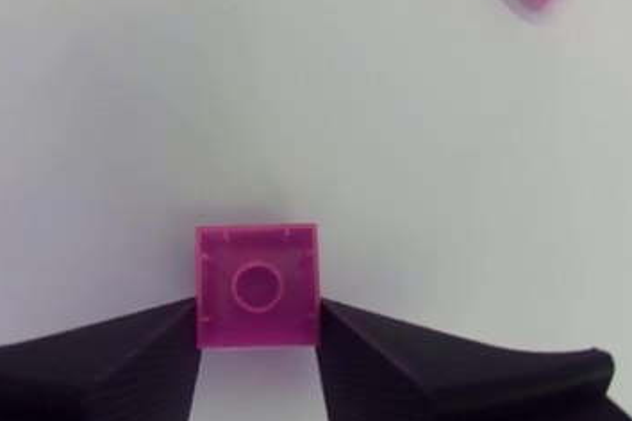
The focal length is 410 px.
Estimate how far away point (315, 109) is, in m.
0.141
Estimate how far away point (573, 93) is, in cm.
14.5
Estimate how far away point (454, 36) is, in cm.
15.1
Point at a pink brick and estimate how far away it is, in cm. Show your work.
Location: (257, 277)
Opposite edges: (197, 287), (317, 284)
Span in the image = sqrt((317 - 197)^2 + (287 - 284)^2) = 120 px
Physical span ≈ 3.0 cm
Distance from the camera = focal length * physical span / span in the image = 410 * 3.0 / 120 = 10.2 cm
